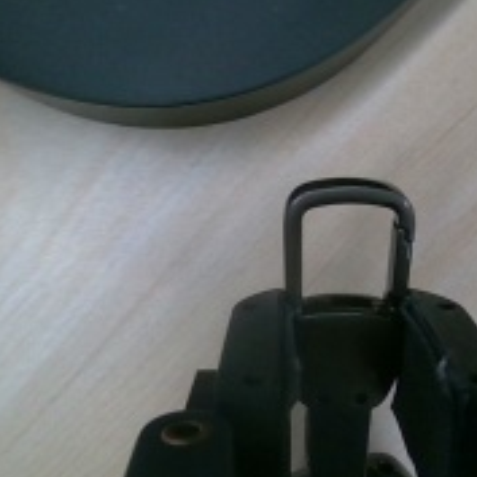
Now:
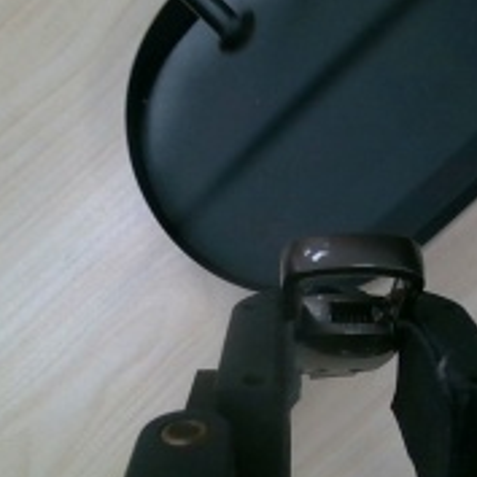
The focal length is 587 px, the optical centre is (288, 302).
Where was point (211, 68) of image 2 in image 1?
out of view
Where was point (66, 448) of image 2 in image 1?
out of view
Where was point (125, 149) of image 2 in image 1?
out of view
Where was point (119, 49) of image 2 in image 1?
out of view
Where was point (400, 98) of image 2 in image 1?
out of view
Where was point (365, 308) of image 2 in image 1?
moved
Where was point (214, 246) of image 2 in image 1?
out of view
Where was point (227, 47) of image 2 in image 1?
out of view
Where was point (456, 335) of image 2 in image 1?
on the gripper
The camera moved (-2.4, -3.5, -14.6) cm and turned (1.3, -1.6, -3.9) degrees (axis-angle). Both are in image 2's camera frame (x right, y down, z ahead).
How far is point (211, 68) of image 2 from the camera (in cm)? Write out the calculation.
In image 1: out of view, so can't triangulate
Depth ≈ 27.5 cm
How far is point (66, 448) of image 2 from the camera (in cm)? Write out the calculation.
In image 1: out of view, so can't triangulate
Depth ≈ 29.6 cm
